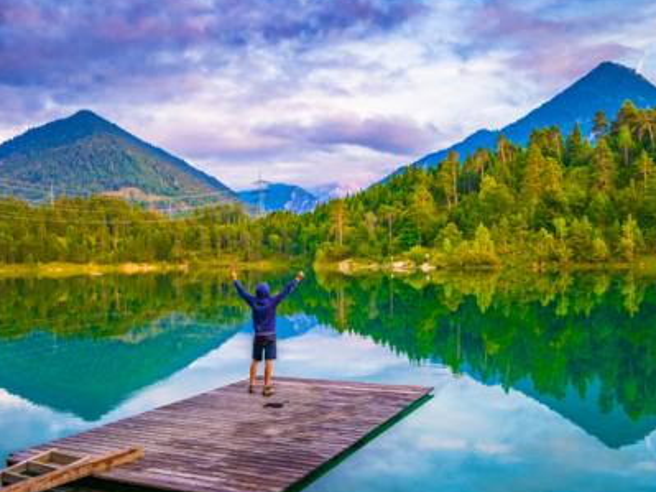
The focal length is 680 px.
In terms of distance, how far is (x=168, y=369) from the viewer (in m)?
26.9

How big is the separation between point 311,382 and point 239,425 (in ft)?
17.6

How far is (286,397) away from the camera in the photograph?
717 inches

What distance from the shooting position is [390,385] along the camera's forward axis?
1972 centimetres

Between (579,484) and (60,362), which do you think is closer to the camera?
(579,484)

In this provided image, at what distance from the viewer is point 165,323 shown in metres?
44.3

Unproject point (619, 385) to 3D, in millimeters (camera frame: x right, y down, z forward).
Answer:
(9089, 4382, 21356)

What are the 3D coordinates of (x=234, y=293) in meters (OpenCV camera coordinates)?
(-10.12, 5.14, 72.59)

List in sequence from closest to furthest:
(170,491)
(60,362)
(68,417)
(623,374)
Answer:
(170,491)
(68,417)
(623,374)
(60,362)

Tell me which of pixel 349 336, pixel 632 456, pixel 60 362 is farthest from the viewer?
pixel 349 336

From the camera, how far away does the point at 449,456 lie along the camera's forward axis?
1427cm

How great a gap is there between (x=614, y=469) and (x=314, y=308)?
4035 cm

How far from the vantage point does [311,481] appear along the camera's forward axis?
12.5 meters

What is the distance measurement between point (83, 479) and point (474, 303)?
41677 mm

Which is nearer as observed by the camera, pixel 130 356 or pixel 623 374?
pixel 623 374

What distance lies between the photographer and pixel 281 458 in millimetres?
12709

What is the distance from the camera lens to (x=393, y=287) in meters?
77.5

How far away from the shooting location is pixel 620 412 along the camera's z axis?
18123 mm

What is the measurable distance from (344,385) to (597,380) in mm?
8628

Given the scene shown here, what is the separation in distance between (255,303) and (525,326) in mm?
23119

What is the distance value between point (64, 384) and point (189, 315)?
25503 millimetres

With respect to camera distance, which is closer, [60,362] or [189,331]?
[60,362]

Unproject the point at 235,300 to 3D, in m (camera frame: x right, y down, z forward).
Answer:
(-8.61, 5.06, 62.84)
